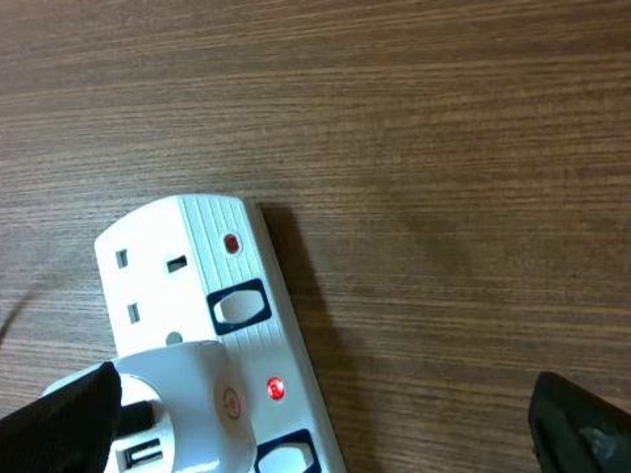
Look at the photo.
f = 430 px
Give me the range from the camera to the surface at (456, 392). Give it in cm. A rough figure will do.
15 cm

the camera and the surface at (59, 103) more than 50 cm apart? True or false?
false

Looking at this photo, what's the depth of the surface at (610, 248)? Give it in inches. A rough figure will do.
5 in

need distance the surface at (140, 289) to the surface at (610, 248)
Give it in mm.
168 mm

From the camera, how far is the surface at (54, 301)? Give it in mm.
209 mm

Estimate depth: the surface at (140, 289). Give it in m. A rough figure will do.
0.16 m

